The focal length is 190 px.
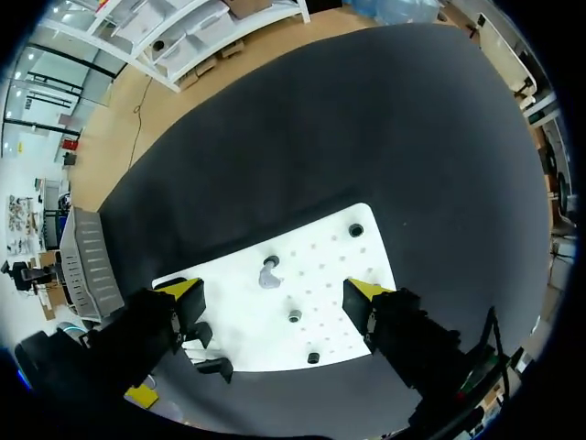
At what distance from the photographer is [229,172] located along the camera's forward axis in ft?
0.651

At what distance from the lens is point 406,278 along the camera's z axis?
150 millimetres

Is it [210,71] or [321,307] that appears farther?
[210,71]

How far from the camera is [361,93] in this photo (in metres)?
0.159

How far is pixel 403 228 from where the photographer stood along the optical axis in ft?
0.500

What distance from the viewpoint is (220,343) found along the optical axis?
0.199m

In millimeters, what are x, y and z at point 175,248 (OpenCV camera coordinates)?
(-136, 45, 221)

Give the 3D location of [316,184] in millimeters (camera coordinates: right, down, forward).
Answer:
(32, -27, 174)

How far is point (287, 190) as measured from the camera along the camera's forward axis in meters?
0.181

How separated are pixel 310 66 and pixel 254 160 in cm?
13.1

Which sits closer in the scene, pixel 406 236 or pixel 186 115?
pixel 406 236

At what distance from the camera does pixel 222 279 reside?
0.640 feet

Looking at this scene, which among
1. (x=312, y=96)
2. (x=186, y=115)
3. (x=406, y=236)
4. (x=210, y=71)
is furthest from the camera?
(x=210, y=71)

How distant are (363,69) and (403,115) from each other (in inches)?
2.77

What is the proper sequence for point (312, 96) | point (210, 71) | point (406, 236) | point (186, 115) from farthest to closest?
1. point (210, 71)
2. point (186, 115)
3. point (312, 96)
4. point (406, 236)

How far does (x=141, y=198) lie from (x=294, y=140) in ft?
0.790

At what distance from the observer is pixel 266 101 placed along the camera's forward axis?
18.7 cm

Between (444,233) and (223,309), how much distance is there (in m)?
0.249

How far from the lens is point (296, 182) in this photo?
7.06 inches

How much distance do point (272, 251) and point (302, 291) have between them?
0.048 meters

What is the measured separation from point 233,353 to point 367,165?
26.4cm

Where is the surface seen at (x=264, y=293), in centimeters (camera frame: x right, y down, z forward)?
(-1.7, 8.0, 18.2)

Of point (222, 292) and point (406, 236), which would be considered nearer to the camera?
point (406, 236)
